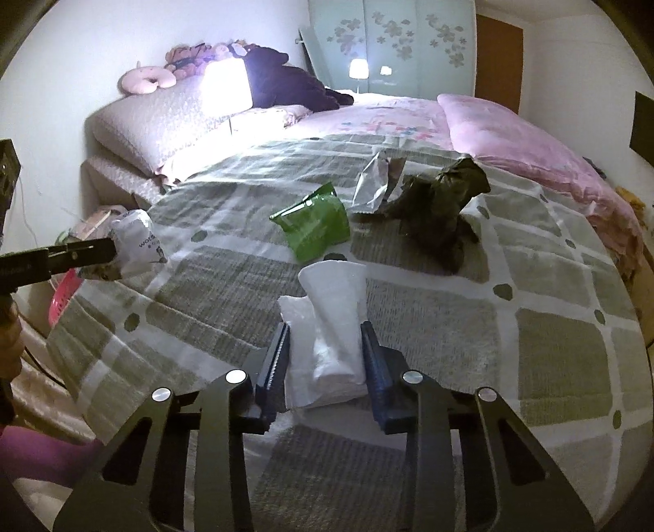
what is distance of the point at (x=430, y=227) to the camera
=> 0.149 m.
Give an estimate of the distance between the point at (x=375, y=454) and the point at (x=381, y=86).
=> 3.665 m.
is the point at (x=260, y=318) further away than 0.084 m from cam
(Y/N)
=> Y.
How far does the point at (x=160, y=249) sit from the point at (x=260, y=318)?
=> 0.090 m.
